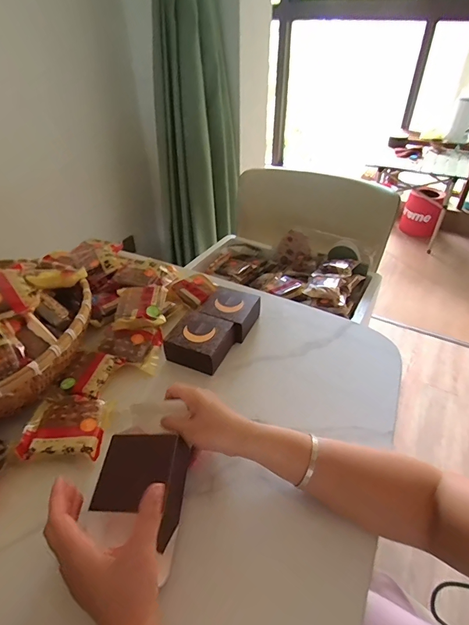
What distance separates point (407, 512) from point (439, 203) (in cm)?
198.5

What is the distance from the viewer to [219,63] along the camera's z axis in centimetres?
121.8

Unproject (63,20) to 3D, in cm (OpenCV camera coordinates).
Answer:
(-57.9, -98.7, 127.0)

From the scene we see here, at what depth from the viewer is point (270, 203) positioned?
3.488 ft

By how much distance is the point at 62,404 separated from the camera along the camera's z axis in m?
0.513

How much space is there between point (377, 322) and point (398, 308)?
0.250 metres

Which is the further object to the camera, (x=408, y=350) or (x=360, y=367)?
(x=408, y=350)

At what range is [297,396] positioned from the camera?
580 millimetres

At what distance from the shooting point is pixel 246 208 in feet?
3.650

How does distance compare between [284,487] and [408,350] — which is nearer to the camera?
[284,487]

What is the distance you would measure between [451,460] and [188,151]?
1.376 meters

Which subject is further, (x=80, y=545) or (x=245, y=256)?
(x=245, y=256)

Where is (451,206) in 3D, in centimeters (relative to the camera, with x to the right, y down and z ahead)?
(124.6, -61.0, 215.8)

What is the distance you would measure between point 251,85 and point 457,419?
1587 millimetres

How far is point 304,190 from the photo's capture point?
101.0 centimetres

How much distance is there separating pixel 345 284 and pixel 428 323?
44.60 inches

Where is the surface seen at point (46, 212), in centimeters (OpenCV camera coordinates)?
(-73.6, -39.1, 147.2)

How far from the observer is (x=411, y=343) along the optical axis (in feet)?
5.206

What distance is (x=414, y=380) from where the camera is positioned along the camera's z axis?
1452mm

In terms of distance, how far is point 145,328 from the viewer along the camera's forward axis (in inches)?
24.68

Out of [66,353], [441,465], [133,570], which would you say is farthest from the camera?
[441,465]

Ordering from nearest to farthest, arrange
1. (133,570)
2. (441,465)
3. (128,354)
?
(133,570), (128,354), (441,465)

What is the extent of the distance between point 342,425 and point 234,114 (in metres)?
1.182
